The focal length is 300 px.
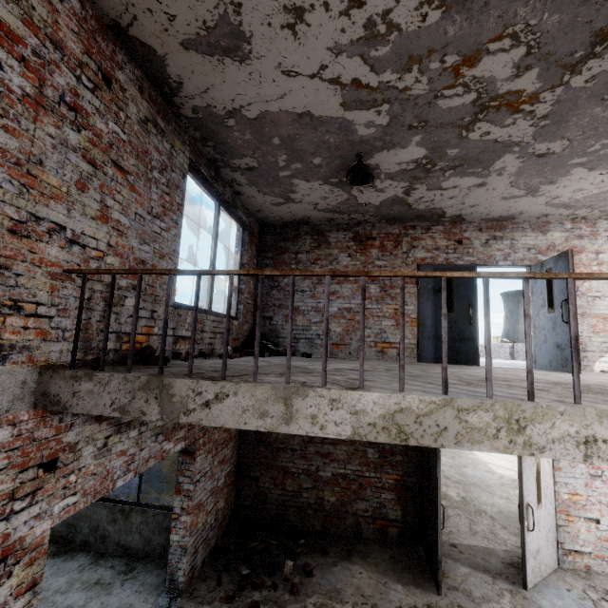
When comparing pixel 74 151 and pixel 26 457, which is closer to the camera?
pixel 26 457

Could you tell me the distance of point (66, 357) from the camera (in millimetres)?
2584

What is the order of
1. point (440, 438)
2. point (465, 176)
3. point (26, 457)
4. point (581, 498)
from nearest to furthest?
point (440, 438) < point (26, 457) < point (465, 176) < point (581, 498)

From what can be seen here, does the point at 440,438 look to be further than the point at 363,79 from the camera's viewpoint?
No

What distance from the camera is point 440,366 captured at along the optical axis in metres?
5.56

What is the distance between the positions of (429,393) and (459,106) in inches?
140

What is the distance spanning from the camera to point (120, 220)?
10.3ft

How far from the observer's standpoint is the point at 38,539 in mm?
2393

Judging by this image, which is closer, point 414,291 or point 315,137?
point 315,137

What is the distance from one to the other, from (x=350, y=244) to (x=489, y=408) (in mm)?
5770

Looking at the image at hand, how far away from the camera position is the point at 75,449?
2697 millimetres

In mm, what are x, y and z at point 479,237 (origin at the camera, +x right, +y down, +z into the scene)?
(3919, -1497, 6797)

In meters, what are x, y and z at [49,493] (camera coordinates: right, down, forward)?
(-2.07, 1.54, 2.47)

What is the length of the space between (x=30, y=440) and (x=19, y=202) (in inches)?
69.8

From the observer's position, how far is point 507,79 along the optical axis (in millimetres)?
3264

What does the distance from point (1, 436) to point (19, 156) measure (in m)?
1.99

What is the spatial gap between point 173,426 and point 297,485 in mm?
3513

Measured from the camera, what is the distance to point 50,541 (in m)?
5.53

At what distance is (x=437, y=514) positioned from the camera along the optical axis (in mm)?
4914

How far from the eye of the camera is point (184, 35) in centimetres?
296

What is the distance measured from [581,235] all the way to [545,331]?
2.37 m

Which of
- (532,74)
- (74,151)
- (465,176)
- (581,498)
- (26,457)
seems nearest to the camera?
(26,457)

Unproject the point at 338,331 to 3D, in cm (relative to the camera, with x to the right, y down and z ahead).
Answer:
(80, 62, 700)
